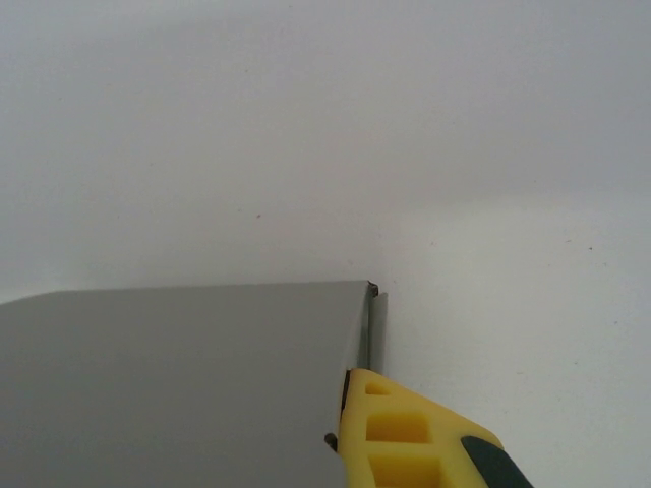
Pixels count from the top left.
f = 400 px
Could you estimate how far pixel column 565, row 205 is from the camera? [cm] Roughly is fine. ~17 centimeters
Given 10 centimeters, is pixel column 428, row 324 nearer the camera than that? nope
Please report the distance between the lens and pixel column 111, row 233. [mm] ~208 millimeters
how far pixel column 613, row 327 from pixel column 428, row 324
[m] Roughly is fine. ~0.07 meters
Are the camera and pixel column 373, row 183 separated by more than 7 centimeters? yep
